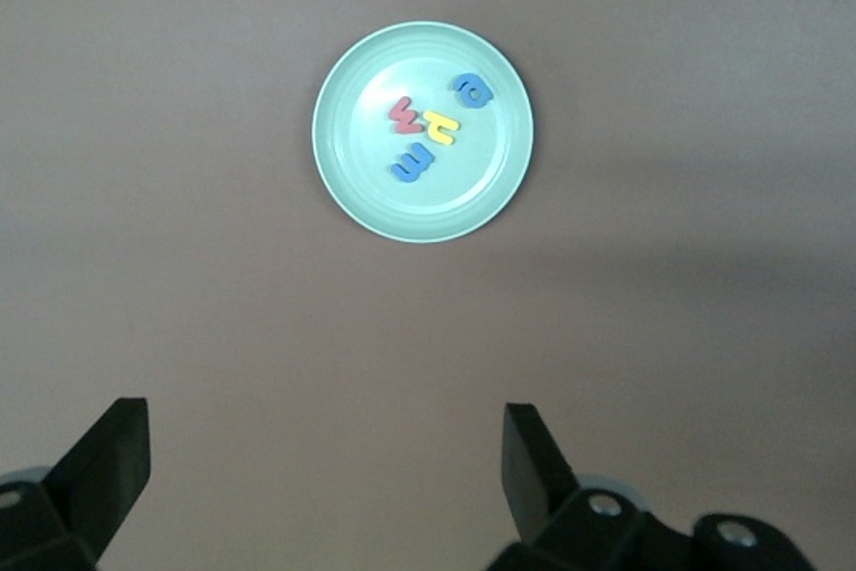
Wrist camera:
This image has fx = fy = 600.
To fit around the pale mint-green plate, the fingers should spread 19.9 cm.
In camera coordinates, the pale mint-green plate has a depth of 55.1 cm.
